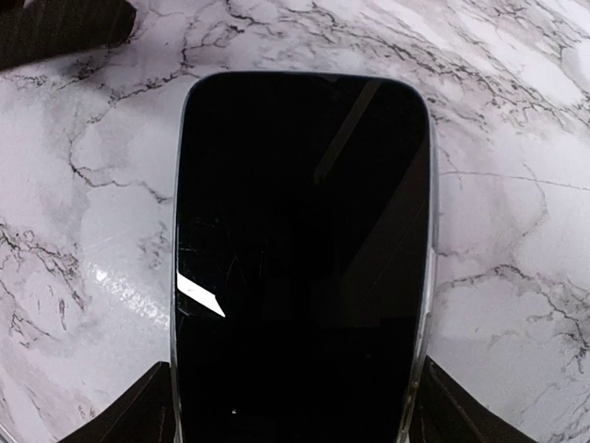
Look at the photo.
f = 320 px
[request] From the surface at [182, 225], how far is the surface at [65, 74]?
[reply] 10.8 centimeters
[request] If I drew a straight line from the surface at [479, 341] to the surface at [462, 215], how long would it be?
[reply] 4.7 centimeters
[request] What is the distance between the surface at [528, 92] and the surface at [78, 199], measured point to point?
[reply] 19.3 centimeters
